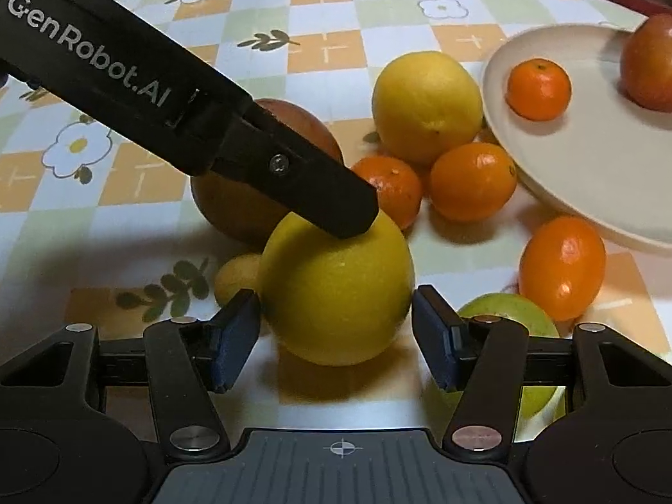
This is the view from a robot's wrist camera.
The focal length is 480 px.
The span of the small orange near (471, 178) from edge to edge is 4.0 centimetres.
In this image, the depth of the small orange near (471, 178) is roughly 20.4 centimetres.
